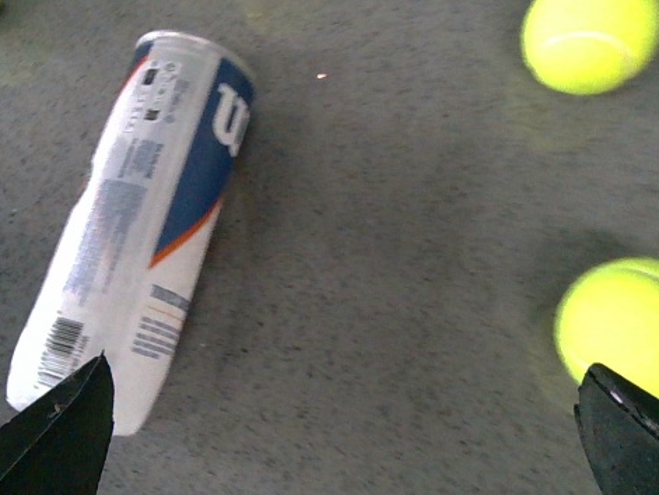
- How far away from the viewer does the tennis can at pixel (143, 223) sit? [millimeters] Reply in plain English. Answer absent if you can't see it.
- The range from the camera to the tennis can at pixel (143, 223) is 272 mm.
